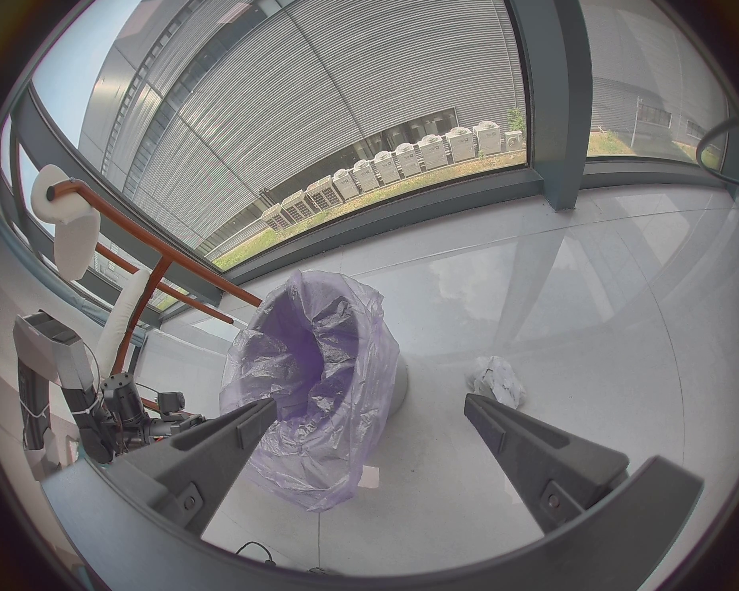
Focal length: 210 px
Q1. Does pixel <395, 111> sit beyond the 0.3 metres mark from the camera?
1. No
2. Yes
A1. 2.

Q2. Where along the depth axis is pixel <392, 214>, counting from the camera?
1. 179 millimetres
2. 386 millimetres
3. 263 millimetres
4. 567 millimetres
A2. 4.

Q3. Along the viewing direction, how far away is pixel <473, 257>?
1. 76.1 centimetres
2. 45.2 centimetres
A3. 2.

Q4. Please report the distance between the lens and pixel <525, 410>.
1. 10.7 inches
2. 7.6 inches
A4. 1.

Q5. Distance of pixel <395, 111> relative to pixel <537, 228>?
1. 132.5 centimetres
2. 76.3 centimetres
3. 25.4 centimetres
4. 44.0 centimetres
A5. 4.

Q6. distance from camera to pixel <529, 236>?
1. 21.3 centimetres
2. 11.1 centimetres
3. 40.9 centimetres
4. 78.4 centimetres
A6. 3.

